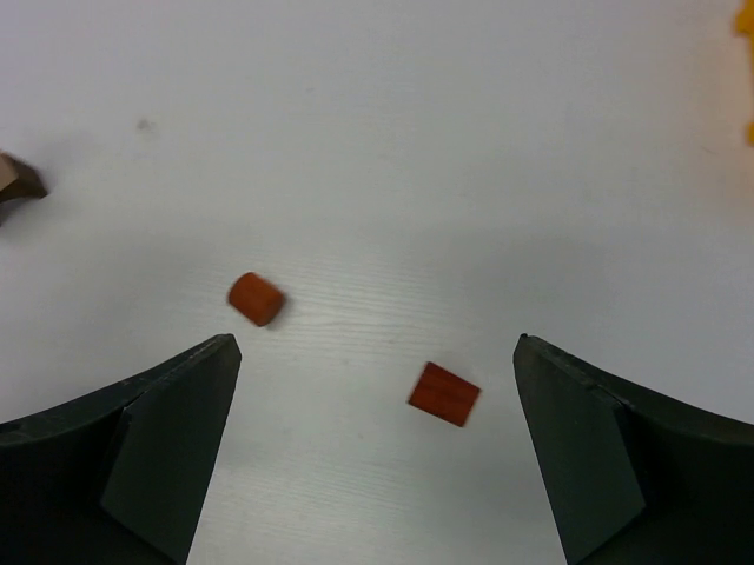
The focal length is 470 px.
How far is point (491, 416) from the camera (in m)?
0.312
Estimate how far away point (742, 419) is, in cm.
29.5
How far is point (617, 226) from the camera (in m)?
0.325
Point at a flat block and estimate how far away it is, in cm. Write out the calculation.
Pixel: (445, 393)
Endpoints: (435, 414), (455, 374)
Size in the image = sqrt((455 - 435)^2 + (414 - 374)^2) = 45 px
True size: about 2.9 cm
Depth = focal length * true size / size in the image = 470 * 2.9 / 45 = 30.3 cm
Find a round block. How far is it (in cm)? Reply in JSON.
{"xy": [255, 297], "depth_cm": 31.8}
